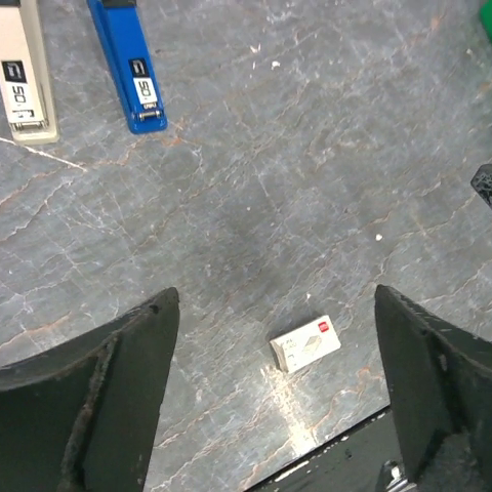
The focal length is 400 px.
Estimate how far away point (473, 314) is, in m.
0.429
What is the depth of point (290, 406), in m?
0.347
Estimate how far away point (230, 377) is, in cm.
33.5
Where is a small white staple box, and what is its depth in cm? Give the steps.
Pixel: (299, 347)
Edges: (277, 358), (334, 332)
Span in pixels = √((334 − 277)² + (358 − 332)²) = 63 px
Real span ≈ 5.5 cm
Depth = focal length × real span ÷ span in pixels = 400 × 5.5 ÷ 63 = 34.9 cm
